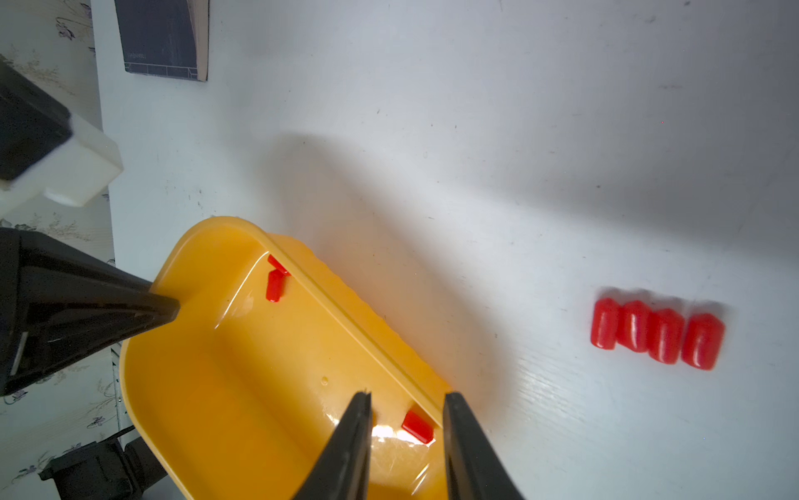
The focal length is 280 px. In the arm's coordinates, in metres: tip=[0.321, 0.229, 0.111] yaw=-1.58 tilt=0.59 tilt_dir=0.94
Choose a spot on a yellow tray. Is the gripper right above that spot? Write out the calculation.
Yellow tray: at (239, 381)
Spot straight below the gripper: (477, 311)
Error right in the picture ≈ -0.196 m
Error up in the picture ≈ -0.081 m
Picture right, in the arm's axes = (cos(yaw), sin(yaw)) = (cos(-1.58), sin(-1.58)) = (-0.009, -1.000)
Picture up, in the arm's axes = (-sin(yaw), cos(yaw)) = (1.000, -0.009)
Move = error right × picture right + error up × picture up = -0.196 × (-0.009, -1.000) + (-0.081) × (1.000, -0.009) = (-0.079, 0.197) m
Goal = tip + move = (0.321, 0.229) + (-0.079, 0.197) = (0.242, 0.426) m
Length of the move = √((-0.079)² + 0.197²) = 0.212 m
Lined up (within 0.02 m)? 0.212 ≥ 0.02, so no
